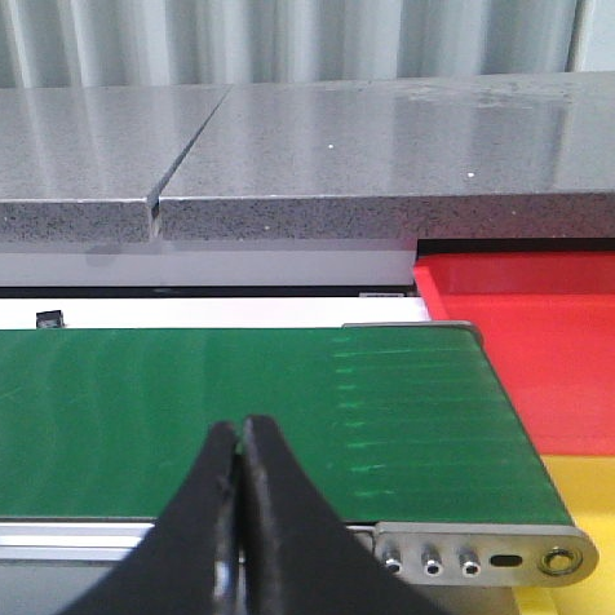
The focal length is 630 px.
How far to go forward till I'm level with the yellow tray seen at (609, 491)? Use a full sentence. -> Looking down the gripper's axis, the fingertips are behind the yellow tray seen at (609, 491) by 173 mm.
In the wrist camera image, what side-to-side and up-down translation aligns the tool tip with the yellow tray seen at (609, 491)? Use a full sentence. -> Centering the claw on the yellow tray seen at (609, 491) means moving it 183 mm to the right and 136 mm down.
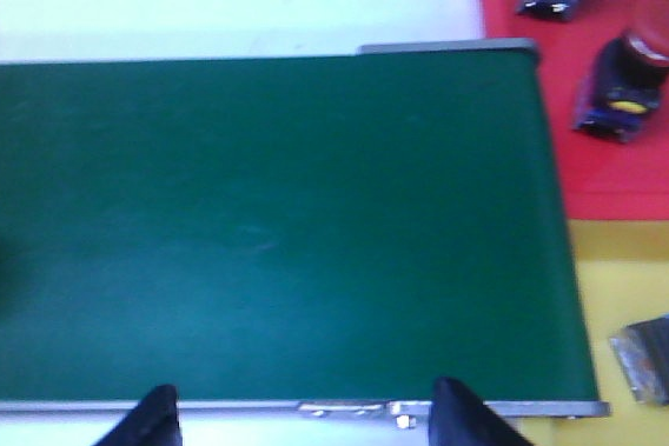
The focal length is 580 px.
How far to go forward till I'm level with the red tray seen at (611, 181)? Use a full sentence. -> Looking down the gripper's axis, the fingertips are behind the red tray seen at (611, 181) by 206 mm.
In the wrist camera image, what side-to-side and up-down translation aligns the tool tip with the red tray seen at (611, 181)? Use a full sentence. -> Centering the claw on the red tray seen at (611, 181) means moving it 157 mm to the right and 6 mm up.
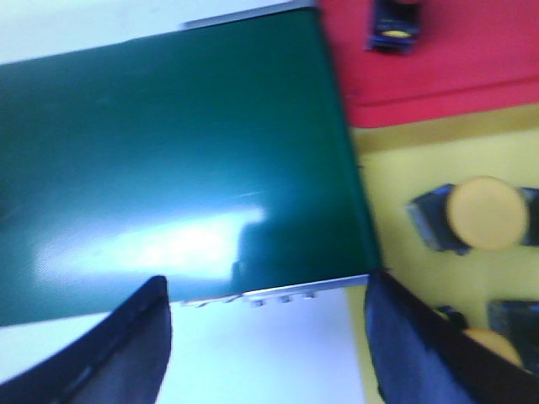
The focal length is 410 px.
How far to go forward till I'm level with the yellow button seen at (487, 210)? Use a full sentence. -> Looking down the gripper's axis, the fingertips are behind the yellow button seen at (487, 210) by 96 mm.
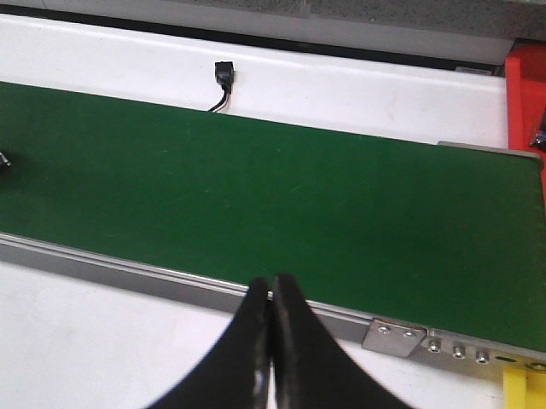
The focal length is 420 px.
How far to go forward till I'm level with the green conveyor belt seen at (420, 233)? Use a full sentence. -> Looking down the gripper's axis, the fingertips are behind the green conveyor belt seen at (420, 233) by 170 mm.
